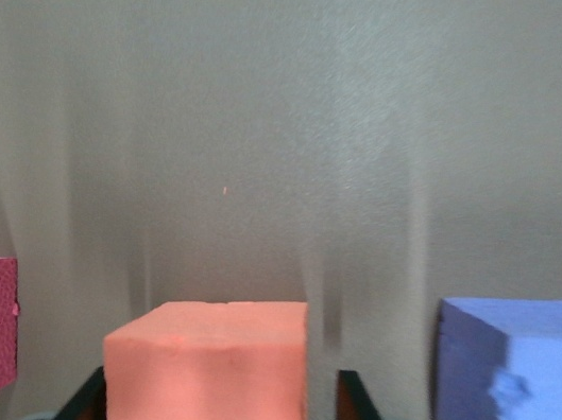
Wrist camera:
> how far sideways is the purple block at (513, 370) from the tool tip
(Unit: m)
Looks like 0.083 m right.
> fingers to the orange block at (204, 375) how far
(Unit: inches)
About 1.8 in from the orange block at (204, 375).
